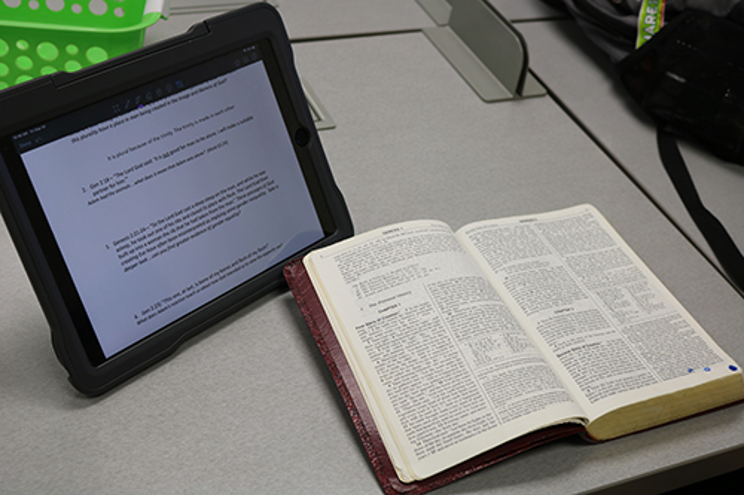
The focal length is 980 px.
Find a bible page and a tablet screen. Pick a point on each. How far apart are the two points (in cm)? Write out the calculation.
Bible page: at (433, 347), depth ≈ 68.2 cm
Tablet screen: at (170, 195), depth ≈ 67.6 cm
Difference across the image ≈ 21.1 cm
Depth difference = 68.2 - 67.6 = 0.6 cm
Distance = √(difference across the image² + depth difference²) = √(21.1² + 0.6²) = 21.1 cm
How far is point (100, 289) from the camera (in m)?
0.65
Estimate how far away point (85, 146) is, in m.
0.64
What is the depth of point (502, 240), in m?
0.79
